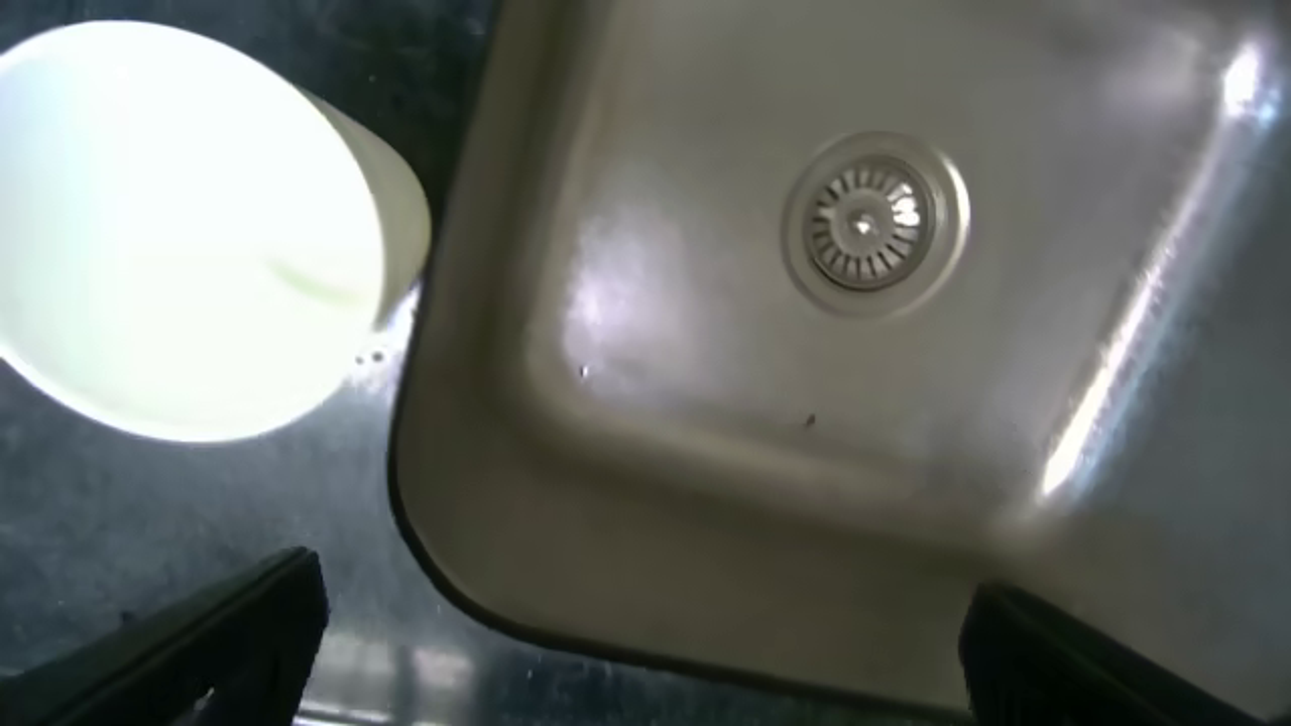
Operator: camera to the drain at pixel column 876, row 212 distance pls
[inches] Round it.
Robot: 16
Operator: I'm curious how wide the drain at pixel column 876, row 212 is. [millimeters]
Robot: 115
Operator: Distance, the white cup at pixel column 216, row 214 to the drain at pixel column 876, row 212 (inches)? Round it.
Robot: 15
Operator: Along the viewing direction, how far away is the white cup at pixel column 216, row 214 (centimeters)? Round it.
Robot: 12
